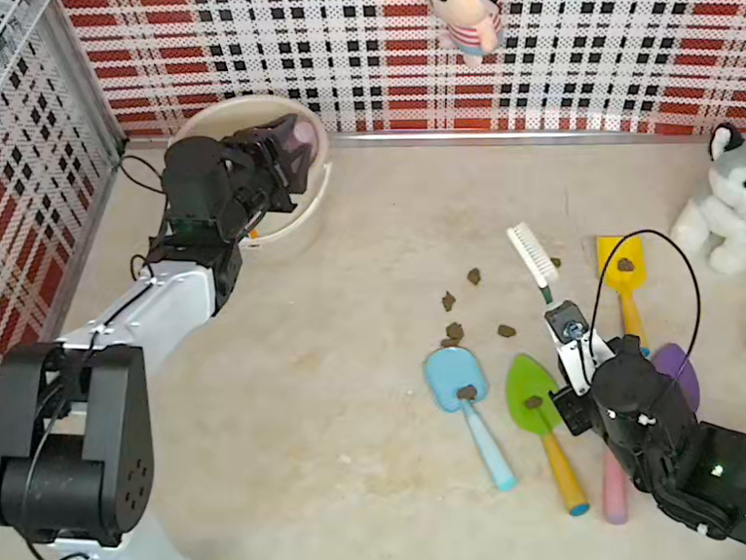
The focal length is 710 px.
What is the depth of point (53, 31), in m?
1.053
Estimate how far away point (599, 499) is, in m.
0.838
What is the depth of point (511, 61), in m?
1.184
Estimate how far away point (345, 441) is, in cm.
90.2
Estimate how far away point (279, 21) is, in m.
1.109
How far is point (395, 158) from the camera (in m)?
1.267
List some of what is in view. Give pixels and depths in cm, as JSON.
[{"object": "green pointed trowel yellow handle", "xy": [530, 397], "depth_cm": 93.5}, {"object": "purple pointed trowel", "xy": [672, 360], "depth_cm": 96.7}]
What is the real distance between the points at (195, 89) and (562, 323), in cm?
80.6
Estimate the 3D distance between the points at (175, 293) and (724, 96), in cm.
98.1
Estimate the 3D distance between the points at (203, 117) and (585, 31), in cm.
60.3
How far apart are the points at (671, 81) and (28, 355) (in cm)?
104.7
